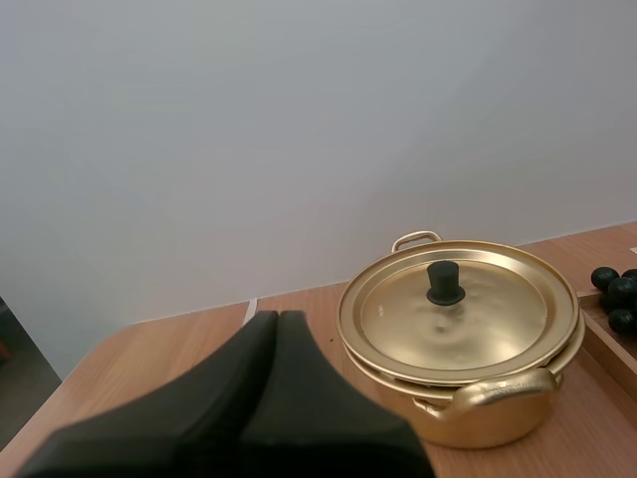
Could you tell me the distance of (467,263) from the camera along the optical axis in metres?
0.330

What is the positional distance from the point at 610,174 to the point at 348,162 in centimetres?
31.3

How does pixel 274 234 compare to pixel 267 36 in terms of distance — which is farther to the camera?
pixel 274 234

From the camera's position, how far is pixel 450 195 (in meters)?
0.468

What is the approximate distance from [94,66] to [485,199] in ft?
1.514

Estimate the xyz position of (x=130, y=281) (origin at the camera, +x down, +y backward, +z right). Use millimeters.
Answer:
(58, -516, -261)

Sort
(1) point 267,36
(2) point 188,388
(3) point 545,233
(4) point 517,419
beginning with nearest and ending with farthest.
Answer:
(2) point 188,388 → (4) point 517,419 → (1) point 267,36 → (3) point 545,233

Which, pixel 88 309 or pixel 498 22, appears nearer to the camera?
pixel 498 22

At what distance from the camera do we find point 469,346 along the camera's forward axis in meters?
0.242

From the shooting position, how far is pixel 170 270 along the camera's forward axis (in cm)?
50.9

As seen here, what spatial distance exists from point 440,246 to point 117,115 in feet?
1.225

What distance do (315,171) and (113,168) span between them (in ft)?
0.778

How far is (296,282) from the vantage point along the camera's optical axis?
517 mm

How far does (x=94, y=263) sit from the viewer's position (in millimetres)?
504

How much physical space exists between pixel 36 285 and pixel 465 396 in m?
0.562

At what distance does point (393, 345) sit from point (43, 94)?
1.450 ft

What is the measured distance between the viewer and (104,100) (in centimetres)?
41.9

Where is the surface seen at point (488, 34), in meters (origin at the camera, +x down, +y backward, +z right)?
(-0.211, -0.397, 0.169)

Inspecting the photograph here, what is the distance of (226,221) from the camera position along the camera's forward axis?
0.481 m

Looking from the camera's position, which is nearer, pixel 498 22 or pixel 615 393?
pixel 615 393

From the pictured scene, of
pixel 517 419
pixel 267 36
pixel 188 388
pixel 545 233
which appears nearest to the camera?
pixel 188 388

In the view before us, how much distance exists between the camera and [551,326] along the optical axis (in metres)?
0.242

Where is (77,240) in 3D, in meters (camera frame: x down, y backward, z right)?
(0.003, -0.491, -0.318)
